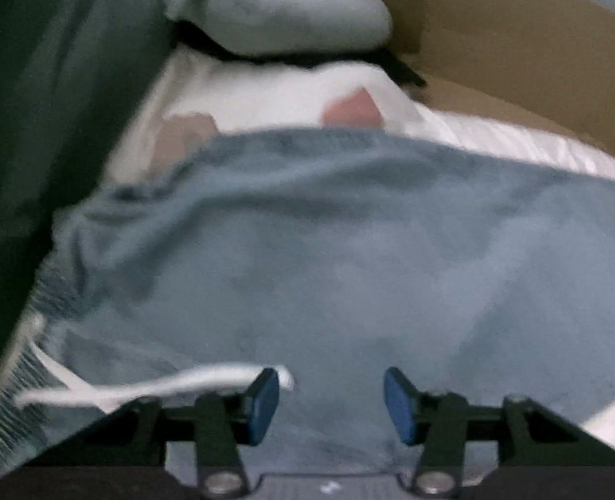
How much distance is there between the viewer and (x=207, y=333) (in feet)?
0.717

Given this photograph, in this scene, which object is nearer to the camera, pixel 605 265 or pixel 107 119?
pixel 605 265

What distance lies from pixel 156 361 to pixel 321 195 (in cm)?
17.2

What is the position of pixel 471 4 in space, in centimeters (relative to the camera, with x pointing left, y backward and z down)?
(-22.4, -38.3, -35.6)

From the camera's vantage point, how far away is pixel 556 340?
0.208m

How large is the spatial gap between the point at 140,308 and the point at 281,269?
104 millimetres

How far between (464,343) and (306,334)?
10.3 cm

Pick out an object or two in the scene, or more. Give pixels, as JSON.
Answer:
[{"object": "white drawstring", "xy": [148, 386]}]

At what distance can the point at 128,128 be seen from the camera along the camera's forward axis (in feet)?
1.091

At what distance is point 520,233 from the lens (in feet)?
0.900

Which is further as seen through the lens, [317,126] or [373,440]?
[317,126]

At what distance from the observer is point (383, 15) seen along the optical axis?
1.290 ft

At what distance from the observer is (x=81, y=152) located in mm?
314

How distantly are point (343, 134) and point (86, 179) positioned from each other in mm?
266

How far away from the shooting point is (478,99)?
439 millimetres

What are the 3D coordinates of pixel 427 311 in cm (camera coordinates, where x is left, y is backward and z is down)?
(-8.0, -23.0, 4.1)

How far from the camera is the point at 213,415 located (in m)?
0.080

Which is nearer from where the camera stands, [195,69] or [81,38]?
[81,38]
